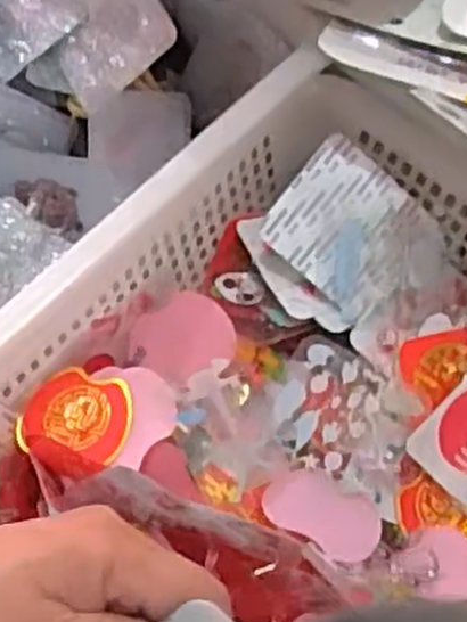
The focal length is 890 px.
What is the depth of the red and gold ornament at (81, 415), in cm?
48.0
